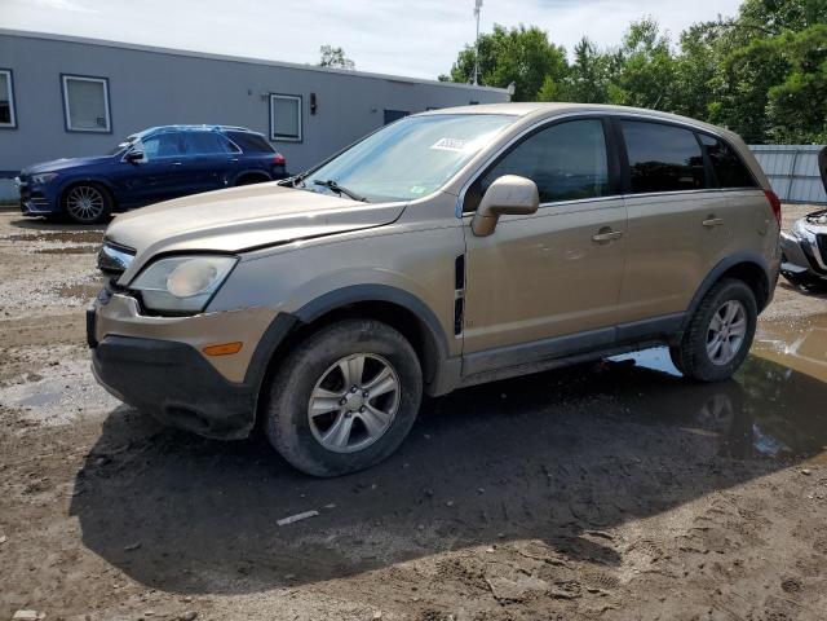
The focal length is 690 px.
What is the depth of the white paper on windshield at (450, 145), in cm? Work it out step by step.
Opposite edges: (433, 144), (465, 147)
Real size ≈ 19.0 cm
Size in the image = √((465 − 433)² + (147 − 144)²) = 32 px
Depth = focal length × real size / size in the image = 690 × 19.0 / 32 = 409.7 cm
